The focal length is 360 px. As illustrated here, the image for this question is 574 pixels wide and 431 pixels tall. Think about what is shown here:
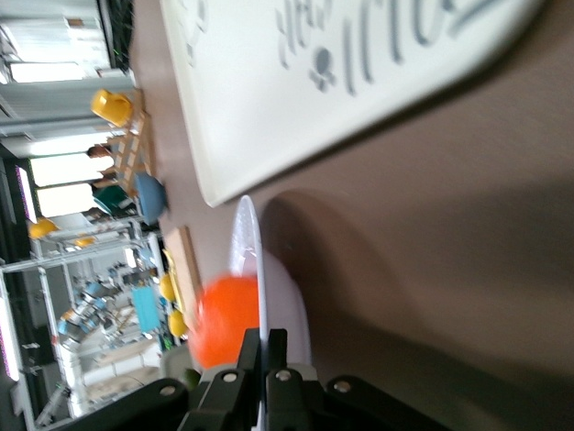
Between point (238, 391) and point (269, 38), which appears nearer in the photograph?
point (238, 391)

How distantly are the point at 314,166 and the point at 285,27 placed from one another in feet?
0.249

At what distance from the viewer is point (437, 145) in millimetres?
119

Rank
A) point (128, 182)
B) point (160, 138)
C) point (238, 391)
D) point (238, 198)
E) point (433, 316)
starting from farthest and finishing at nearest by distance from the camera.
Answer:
point (128, 182), point (160, 138), point (238, 198), point (433, 316), point (238, 391)

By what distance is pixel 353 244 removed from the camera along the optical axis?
17.6 centimetres

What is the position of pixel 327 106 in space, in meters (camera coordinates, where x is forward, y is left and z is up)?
(0.169, -0.019, 0.052)

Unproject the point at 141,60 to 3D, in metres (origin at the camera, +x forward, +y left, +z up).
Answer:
(0.803, 0.329, 0.350)

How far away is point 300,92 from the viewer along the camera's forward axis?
190mm

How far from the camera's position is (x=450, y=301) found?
0.127m

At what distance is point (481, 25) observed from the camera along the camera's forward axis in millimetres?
95

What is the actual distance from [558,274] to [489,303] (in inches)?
0.99

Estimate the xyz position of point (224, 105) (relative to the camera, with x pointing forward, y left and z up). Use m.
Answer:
(0.312, 0.055, 0.096)

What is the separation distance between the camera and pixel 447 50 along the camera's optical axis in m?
0.105

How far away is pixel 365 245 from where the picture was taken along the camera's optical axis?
0.550 feet

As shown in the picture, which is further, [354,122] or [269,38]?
[269,38]

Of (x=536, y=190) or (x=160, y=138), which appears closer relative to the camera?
(x=536, y=190)

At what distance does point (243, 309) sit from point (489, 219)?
0.141m

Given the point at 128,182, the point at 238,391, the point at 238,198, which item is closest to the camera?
the point at 238,391

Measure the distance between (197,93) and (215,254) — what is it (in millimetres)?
211

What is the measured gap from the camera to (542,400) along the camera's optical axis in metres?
0.102

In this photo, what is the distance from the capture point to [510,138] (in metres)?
0.097

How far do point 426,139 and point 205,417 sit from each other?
10.9 centimetres

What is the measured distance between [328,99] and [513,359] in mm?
126
